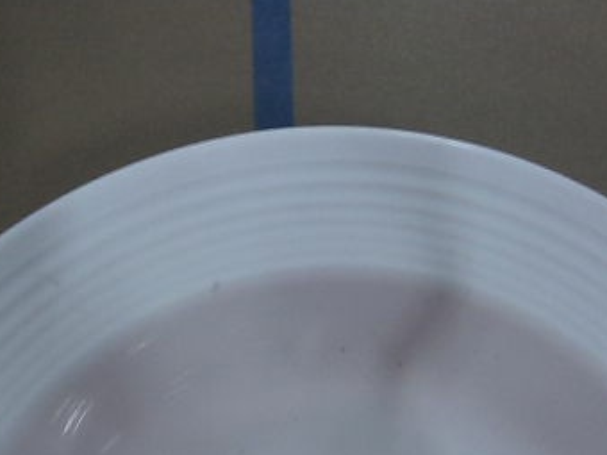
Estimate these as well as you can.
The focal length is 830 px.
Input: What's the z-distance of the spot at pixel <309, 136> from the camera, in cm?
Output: About 16.7 cm.
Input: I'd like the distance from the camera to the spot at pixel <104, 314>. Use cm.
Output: About 16.1 cm.
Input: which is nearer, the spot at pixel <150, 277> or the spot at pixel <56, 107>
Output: The spot at pixel <150, 277>.
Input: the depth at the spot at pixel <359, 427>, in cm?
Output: About 17.7 cm.
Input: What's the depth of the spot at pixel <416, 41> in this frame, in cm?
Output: About 21.1 cm.
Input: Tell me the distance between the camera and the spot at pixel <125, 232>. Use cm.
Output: About 16.2 cm.
